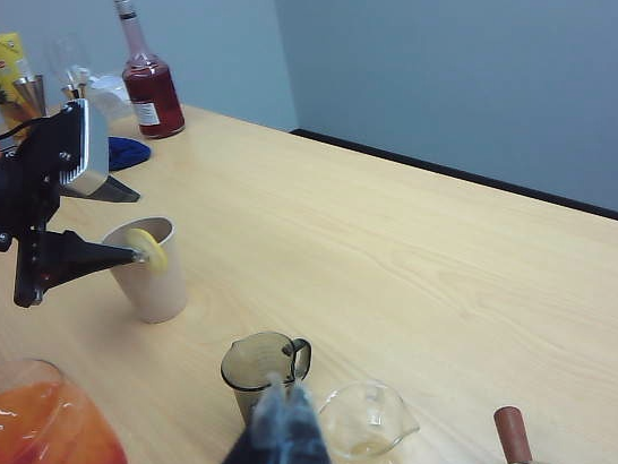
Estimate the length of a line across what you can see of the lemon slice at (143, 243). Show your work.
Real size ~ 5.4 cm
Endpoints: (131, 229), (166, 270)
Apparent size = sqrt((166 - 131)**2 + (270 - 229)**2) = 54 px
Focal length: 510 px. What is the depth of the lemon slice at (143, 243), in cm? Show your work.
Distance from the camera = focal length * real size / apparent size = 510 * 5.4 / 54 = 51.0 cm
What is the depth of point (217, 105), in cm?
205.6
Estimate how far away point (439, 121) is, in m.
1.85
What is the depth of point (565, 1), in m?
1.35
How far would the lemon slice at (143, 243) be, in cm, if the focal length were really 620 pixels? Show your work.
Distance from the camera = focal length * real size / apparent size = 620 * 5.4 / 54 = 62.0 cm
